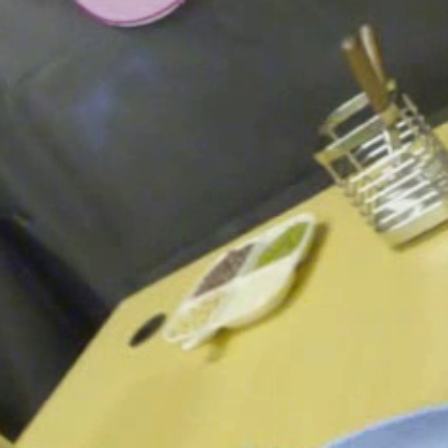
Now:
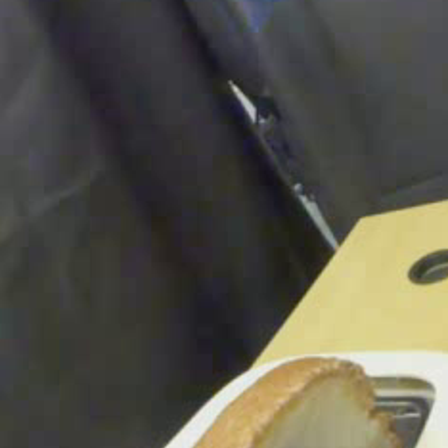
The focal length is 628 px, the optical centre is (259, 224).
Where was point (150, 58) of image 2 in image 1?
out of view
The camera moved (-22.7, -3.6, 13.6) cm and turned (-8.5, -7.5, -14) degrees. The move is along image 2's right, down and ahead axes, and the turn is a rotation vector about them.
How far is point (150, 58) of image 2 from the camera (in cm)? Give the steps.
Match in image 1: out of view, so can't triangulate
Depth by eye ≈ 78.5 cm
